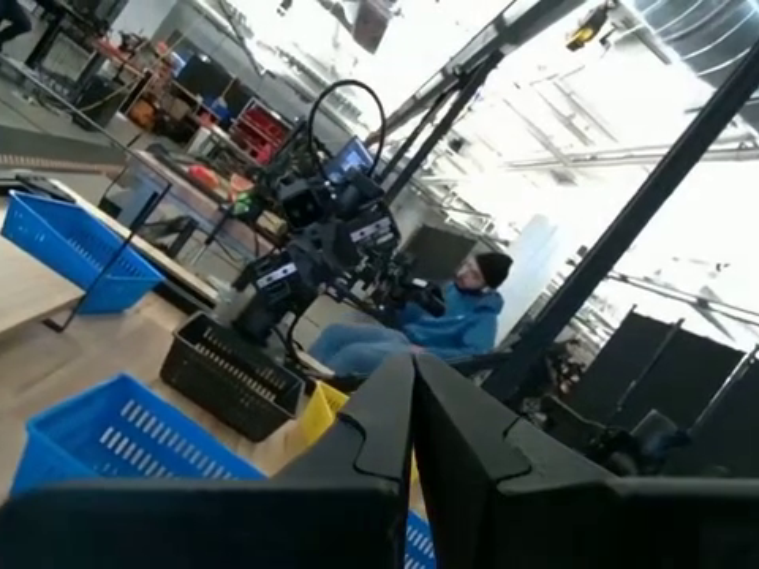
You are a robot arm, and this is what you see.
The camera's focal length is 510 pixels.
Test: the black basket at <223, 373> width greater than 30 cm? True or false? False.
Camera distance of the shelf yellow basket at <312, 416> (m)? About 0.655 m.
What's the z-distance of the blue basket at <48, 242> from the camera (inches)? About 20.6 in.
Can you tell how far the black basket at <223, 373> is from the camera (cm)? About 53.6 cm.
